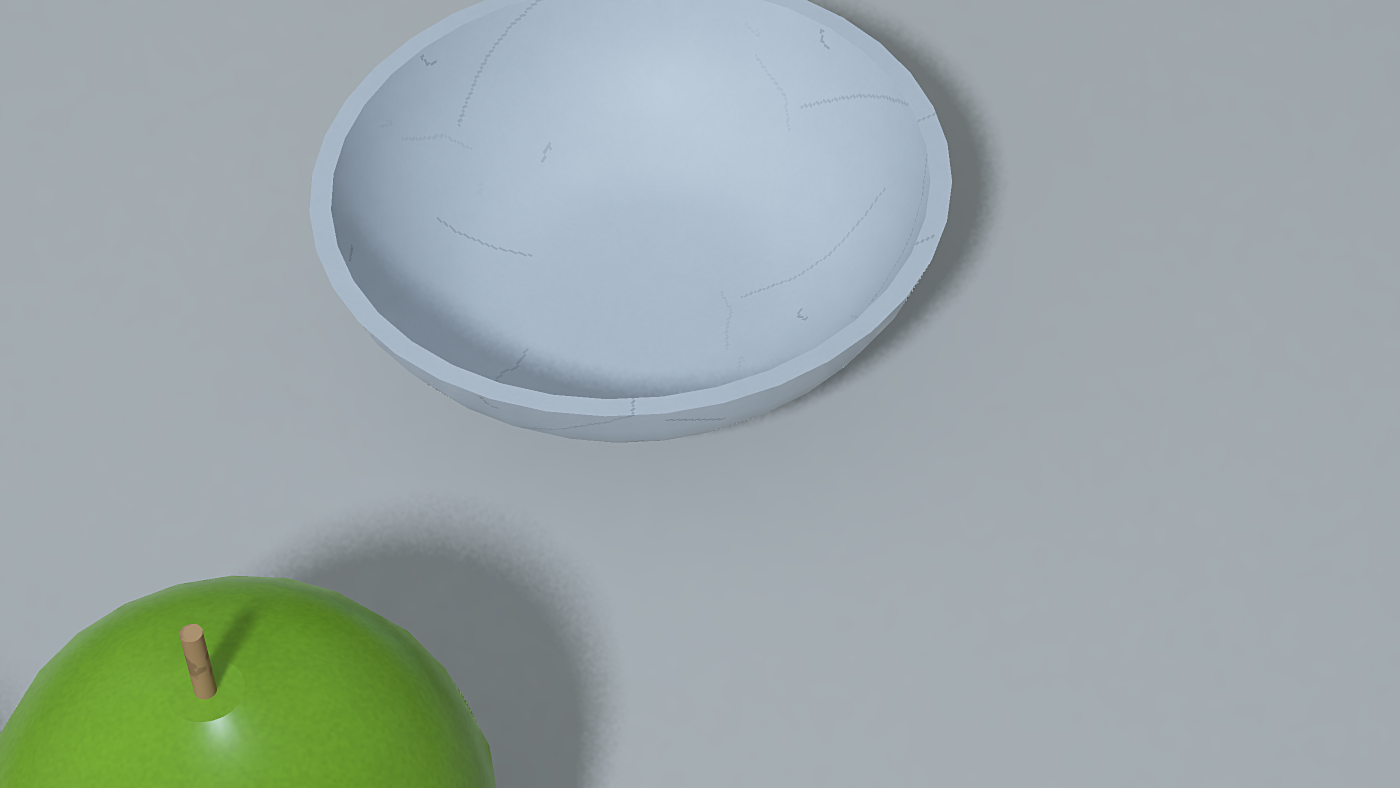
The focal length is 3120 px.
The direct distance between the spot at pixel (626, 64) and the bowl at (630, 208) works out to 23 millimeters.
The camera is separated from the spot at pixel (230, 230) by 468 millimeters.
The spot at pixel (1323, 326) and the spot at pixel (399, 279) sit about 132 millimeters from each other.
